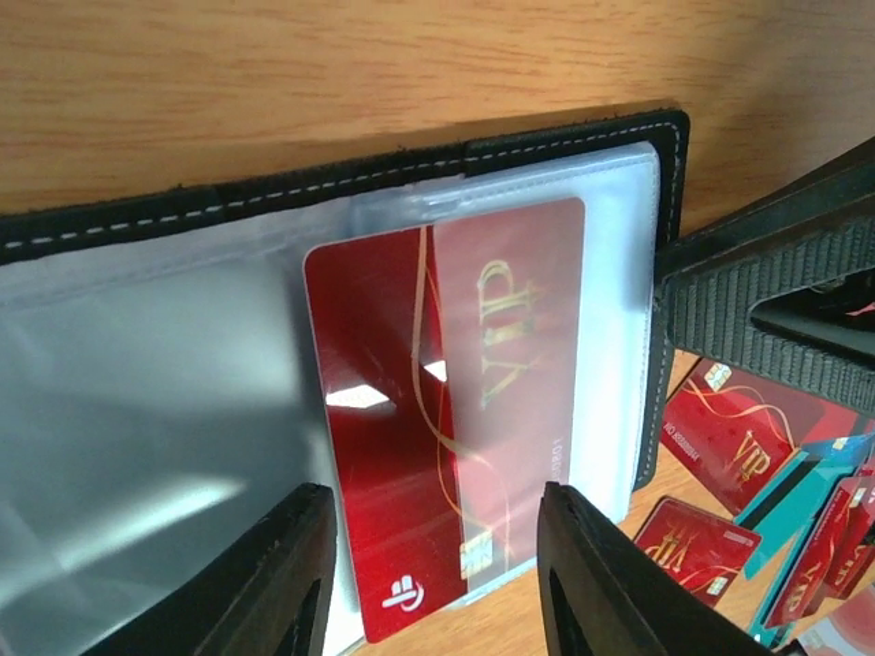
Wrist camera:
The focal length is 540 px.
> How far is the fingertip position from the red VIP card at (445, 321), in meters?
Around 0.034 meters
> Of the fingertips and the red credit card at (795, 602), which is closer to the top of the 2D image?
The fingertips
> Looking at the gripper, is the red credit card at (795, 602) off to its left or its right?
Right
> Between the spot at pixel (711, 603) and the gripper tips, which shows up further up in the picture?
The gripper tips
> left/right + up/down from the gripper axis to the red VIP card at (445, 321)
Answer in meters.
0.001 meters right; 0.032 meters up
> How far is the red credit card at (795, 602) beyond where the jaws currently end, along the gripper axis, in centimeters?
Around 11.0 centimeters
